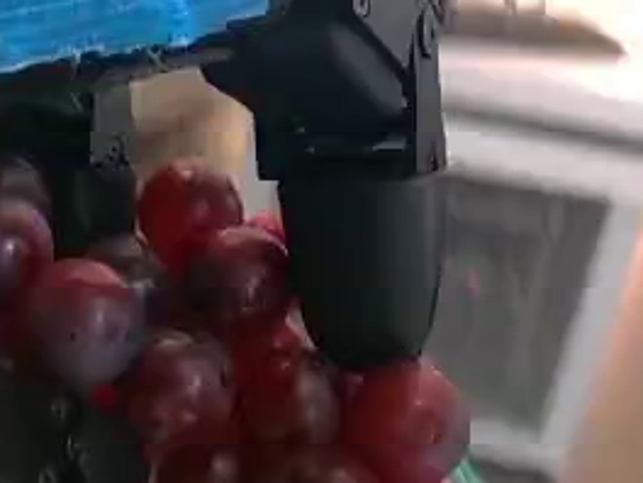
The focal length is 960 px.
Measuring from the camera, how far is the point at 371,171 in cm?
15.0

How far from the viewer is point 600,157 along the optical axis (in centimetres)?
119.2

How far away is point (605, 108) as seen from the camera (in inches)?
45.76

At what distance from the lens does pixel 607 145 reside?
48.01 inches
